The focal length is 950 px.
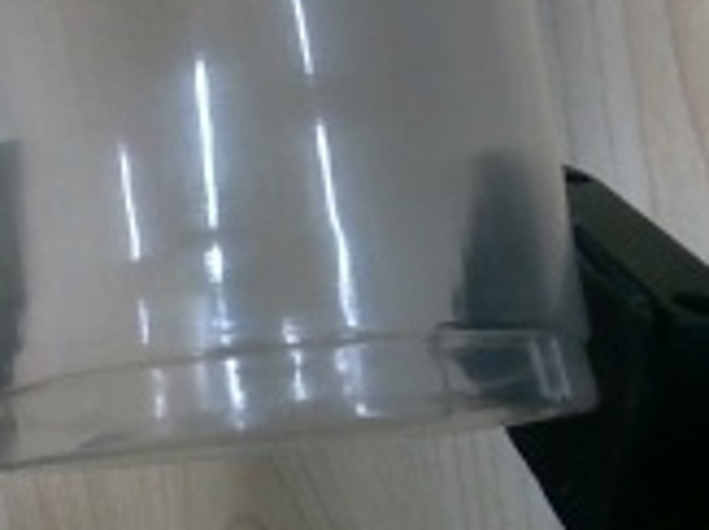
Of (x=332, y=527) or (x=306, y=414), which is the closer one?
(x=306, y=414)

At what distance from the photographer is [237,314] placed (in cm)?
7.0

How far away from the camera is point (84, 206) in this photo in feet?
0.23

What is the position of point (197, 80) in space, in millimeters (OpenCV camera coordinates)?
(-12, -14, 70)

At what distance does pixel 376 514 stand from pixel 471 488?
21 mm

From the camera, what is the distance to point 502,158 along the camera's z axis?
8.0cm

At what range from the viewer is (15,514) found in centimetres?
19.2

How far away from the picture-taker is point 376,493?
8.30 inches

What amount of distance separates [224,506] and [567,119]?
108 millimetres

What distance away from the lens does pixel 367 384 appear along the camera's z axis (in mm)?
72

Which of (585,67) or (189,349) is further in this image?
(585,67)

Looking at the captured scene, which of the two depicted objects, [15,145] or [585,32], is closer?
[15,145]

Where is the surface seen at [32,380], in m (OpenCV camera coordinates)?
(-0.025, 0.009, 0.071)

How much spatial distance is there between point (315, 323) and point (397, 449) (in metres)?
0.14

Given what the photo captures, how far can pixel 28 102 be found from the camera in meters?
0.07

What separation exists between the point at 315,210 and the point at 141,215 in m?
0.01

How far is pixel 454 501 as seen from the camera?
216mm

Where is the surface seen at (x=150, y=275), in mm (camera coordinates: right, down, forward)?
(-15, 1, 70)

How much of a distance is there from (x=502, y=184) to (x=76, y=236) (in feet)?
0.11

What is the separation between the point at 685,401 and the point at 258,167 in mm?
38

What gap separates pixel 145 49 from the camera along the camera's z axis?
7.0 cm
